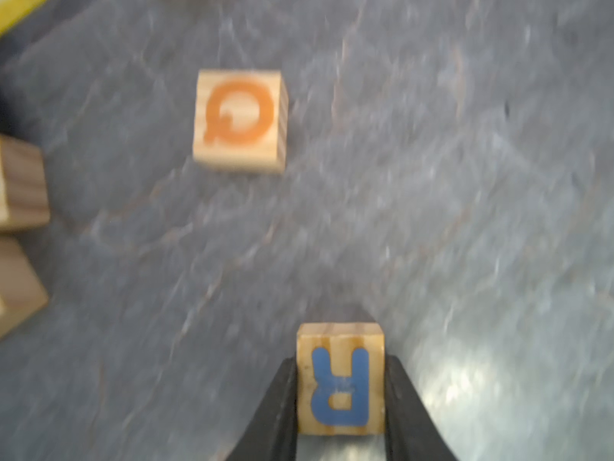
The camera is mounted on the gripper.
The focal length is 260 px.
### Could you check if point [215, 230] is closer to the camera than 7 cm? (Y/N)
N.

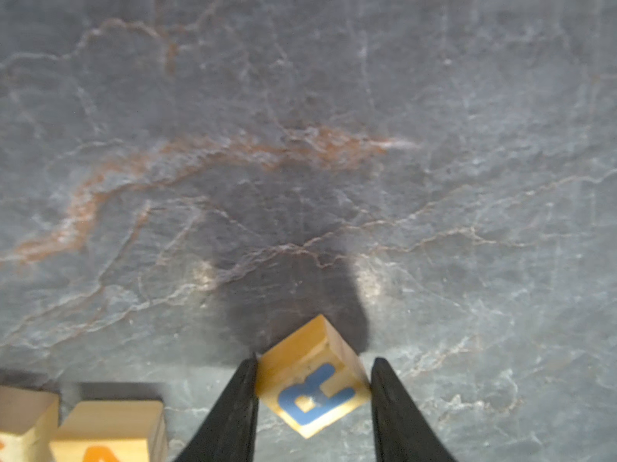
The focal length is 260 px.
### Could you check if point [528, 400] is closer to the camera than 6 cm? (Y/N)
N.

